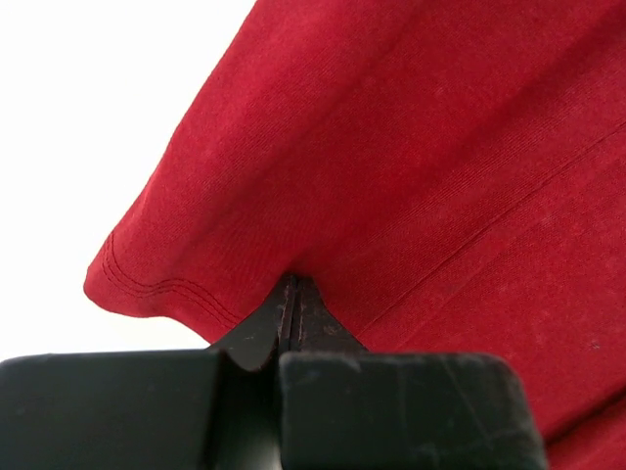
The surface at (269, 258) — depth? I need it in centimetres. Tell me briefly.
From the lens, the surface at (269, 258) is about 13.4 cm away.

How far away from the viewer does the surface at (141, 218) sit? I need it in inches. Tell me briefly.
From the viewpoint of this photo, the surface at (141, 218) is 4.9 in away.

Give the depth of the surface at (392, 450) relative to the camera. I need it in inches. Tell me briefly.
The surface at (392, 450) has a depth from the camera of 1.1 in.

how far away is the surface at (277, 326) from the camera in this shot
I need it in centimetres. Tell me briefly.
The range from the camera to the surface at (277, 326) is 9.3 cm.

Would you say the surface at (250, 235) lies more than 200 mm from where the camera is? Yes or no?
No.

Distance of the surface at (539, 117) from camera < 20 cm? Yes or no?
Yes.

